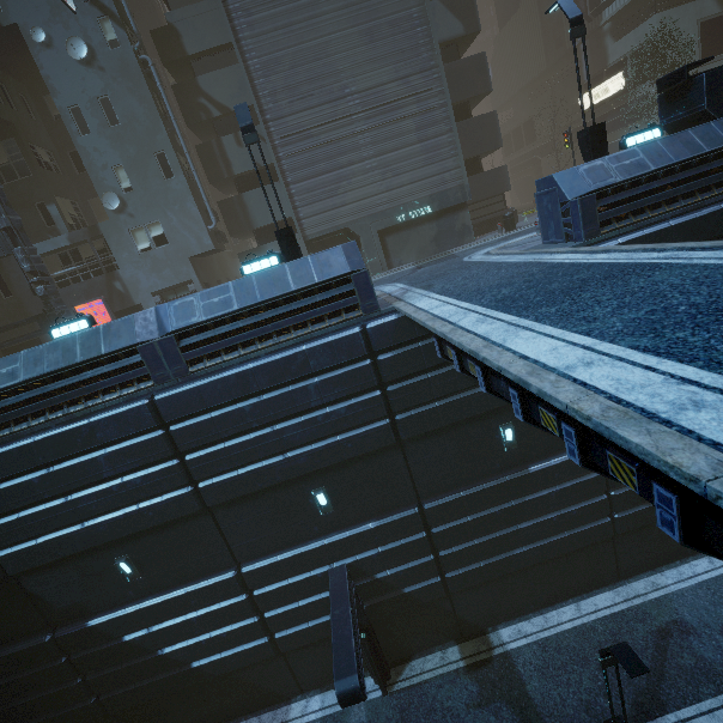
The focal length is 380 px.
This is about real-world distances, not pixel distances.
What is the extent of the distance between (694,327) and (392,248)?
17908 mm

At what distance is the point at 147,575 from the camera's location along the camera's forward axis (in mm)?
11610

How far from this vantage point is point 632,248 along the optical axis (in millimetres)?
8158

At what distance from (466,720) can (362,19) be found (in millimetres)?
27568

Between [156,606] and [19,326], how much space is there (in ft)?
53.0

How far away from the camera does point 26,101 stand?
2147cm

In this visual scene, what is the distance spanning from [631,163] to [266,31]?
16712mm

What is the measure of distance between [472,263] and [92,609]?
16601 millimetres

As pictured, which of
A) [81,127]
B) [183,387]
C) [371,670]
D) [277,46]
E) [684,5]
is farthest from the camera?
[684,5]

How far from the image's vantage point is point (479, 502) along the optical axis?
12.1m

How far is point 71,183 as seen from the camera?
23.0 m

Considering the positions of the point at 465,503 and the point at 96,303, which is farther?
the point at 96,303

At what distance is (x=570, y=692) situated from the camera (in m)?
11.4

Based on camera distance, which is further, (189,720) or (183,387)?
(189,720)

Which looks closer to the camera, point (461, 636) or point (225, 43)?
point (461, 636)

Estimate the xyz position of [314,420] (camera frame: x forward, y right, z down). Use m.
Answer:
(10.74, -1.34, 1.66)

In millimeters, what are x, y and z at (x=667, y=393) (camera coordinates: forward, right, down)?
(3134, 2466, 256)

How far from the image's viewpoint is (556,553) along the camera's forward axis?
13.0 metres

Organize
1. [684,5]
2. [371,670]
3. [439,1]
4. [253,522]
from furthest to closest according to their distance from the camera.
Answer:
[684,5] > [439,1] > [371,670] > [253,522]

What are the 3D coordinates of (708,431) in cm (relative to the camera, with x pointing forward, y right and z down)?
(264, 235, 48)

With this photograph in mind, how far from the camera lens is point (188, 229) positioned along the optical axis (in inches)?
809

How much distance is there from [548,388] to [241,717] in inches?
663

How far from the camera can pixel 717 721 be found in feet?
32.8
